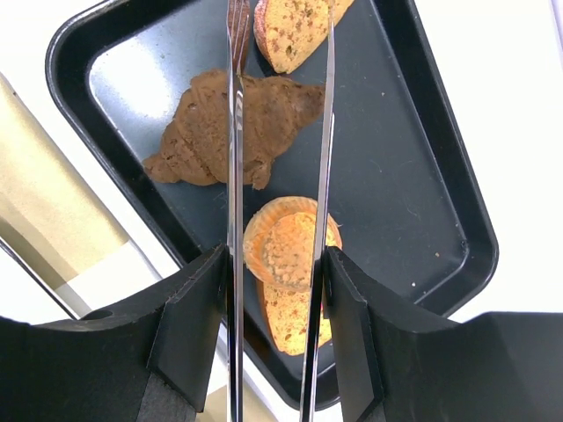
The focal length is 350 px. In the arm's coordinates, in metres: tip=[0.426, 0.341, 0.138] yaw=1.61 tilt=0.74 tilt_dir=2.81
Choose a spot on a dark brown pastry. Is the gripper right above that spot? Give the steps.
Dark brown pastry: at (280, 105)
Going straight down, the gripper lands at: (233, 205)
Error right in the picture ≈ 0.018 m
Error up in the picture ≈ 0.066 m
Picture right, in the arm's axes = (cos(yaw), sin(yaw)) = (cos(1.61), sin(1.61)) = (-0.039, 0.999)
Picture up, in the arm's axes = (-sin(yaw), cos(yaw)) = (-0.999, -0.039)
Move = error right × picture right + error up × picture up = 0.018 × (-0.039, 0.999) + 0.066 × (-0.999, -0.039) = (-0.067, 0.015) m
Goal = tip + move = (0.426, 0.341) + (-0.067, 0.015) = (0.359, 0.356) m
Length of the move = √((-0.067)² + 0.015²) = 0.069 m
Lined up (within 0.02 m)? 0.069 ≥ 0.02, so no
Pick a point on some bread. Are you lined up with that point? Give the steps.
Bread: at (290, 26)
Going straight down, the gripper lands at: (233, 205)
Error right in the picture ≈ 0.031 m
Error up in the picture ≈ 0.116 m
Picture right, in the arm's axes = (cos(yaw), sin(yaw)) = (cos(1.61), sin(1.61)) = (-0.039, 0.999)
Picture up, in the arm's axes = (-sin(yaw), cos(yaw)) = (-0.999, -0.039)
Move = error right × picture right + error up × picture up = 0.031 × (-0.039, 0.999) + 0.116 × (-0.999, -0.039) = (-0.117, 0.026) m
Goal = tip + move = (0.426, 0.341) + (-0.117, 0.026) = (0.309, 0.367) m
Length of the move = √((-0.117)² + 0.026²) = 0.120 m
Lined up (within 0.02 m)? 0.120 ≥ 0.02, so no
